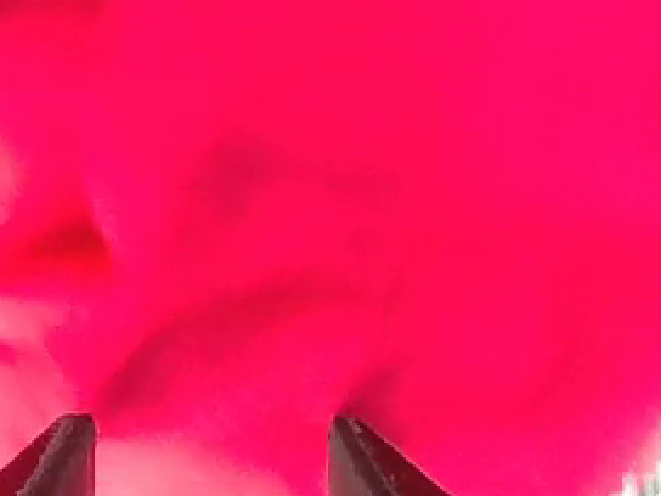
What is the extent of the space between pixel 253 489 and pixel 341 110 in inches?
2.69

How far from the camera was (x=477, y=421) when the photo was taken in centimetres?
14.3

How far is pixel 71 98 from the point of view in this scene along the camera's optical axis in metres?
0.13

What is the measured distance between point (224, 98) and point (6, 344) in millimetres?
53

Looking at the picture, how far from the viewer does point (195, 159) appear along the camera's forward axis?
129 mm

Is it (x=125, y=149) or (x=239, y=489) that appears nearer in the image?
(x=125, y=149)

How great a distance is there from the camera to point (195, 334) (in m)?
0.14

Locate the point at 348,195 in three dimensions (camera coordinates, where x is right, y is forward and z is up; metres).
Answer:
(0.002, 0.132, 0.007)

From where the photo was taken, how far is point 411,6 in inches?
4.80

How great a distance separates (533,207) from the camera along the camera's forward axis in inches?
5.14

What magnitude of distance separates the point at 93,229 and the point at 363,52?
0.147 ft

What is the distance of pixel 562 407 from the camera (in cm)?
14.2

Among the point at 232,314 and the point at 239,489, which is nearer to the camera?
the point at 232,314

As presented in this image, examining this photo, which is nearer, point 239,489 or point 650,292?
point 650,292

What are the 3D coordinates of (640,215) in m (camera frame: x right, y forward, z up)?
(0.040, 0.130, 0.004)

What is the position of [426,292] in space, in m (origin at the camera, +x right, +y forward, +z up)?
(0.013, 0.137, -0.007)

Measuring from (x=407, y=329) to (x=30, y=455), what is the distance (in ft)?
0.18

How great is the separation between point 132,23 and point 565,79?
55 mm

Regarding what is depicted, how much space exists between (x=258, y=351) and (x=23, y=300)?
0.04m

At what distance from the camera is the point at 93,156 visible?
0.422 ft

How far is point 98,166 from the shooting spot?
12.9cm
